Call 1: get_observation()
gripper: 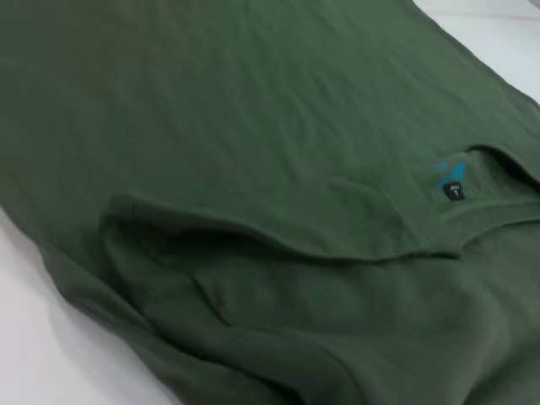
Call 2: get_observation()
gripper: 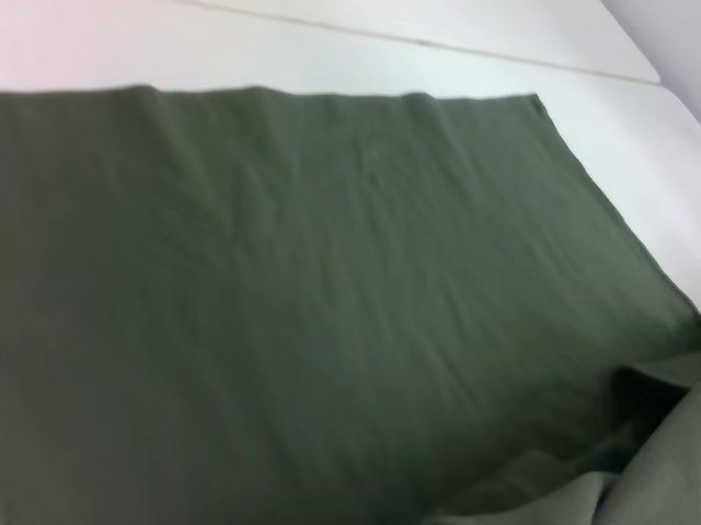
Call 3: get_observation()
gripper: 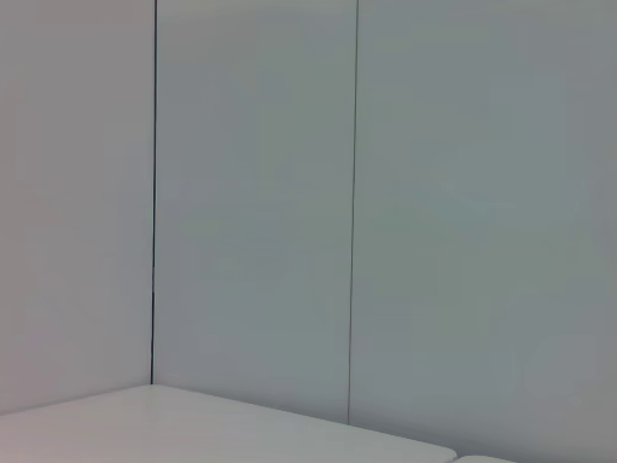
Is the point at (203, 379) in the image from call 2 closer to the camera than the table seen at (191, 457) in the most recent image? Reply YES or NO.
YES
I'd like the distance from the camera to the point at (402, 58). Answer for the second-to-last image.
53.8 centimeters
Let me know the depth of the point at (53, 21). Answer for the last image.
111.4 centimeters
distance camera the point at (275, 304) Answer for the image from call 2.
30.7 centimeters
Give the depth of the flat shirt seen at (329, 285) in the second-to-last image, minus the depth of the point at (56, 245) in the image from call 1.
11.1 centimeters
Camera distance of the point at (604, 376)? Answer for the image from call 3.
86.5 centimeters
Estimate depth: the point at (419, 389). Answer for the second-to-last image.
33.6 centimeters
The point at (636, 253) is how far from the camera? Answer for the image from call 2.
54.3 centimeters
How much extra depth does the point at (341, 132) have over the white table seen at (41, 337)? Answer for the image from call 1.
17.3 centimeters
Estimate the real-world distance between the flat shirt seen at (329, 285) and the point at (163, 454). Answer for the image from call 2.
12.5 centimeters
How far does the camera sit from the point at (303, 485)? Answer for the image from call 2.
27.0 centimeters
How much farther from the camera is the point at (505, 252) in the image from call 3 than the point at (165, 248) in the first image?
68.2 centimeters
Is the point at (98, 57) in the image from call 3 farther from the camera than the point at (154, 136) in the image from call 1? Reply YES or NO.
YES
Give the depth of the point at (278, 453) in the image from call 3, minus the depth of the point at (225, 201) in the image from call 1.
63.2 centimeters
